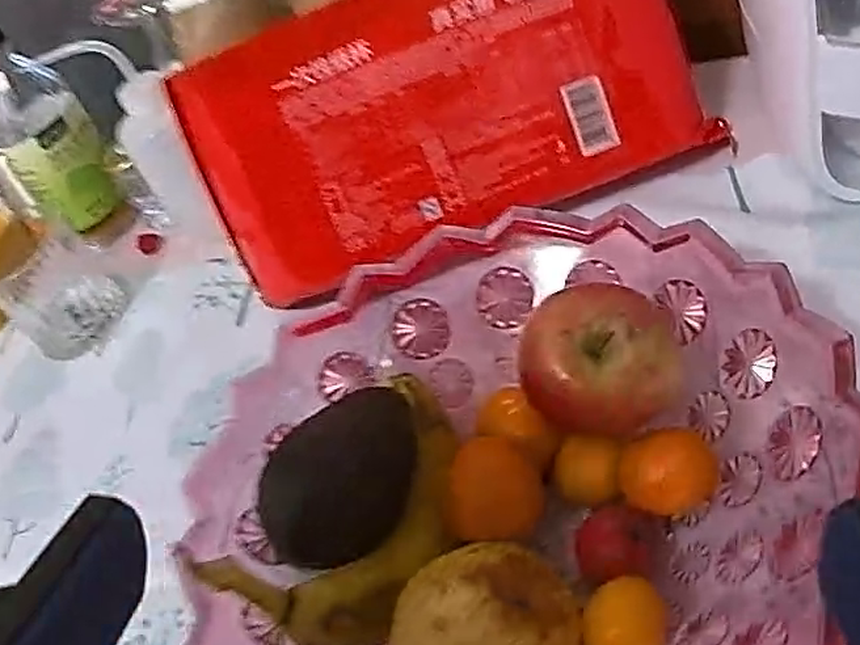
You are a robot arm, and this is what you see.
<question>In a pixel editor, which arrow, right or left, would you hold to drag a marker placed on the avocado over to the red apple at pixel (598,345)?</question>
<answer>right</answer>
<question>Picture this frame reflected across its horizontal center line. On which side of the avocado, right or left, does the red apple land?</question>
<answer>right</answer>
